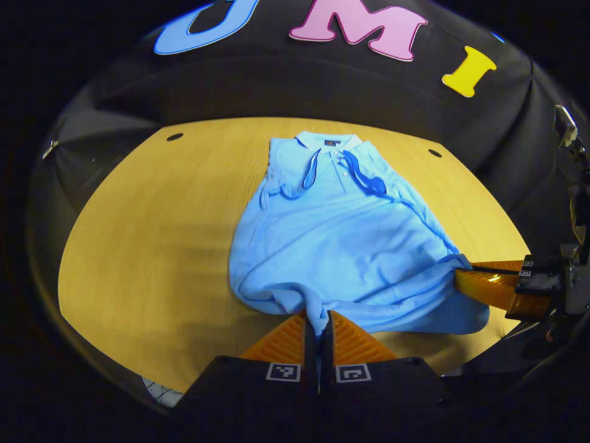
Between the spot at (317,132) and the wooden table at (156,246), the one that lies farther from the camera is the spot at (317,132).
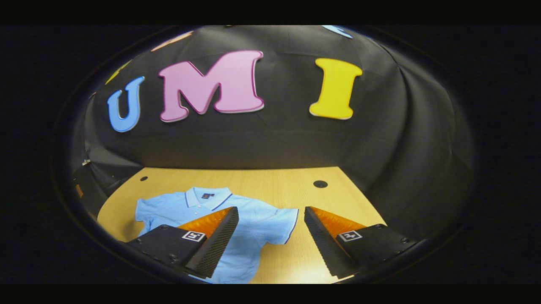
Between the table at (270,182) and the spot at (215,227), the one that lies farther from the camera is the table at (270,182).
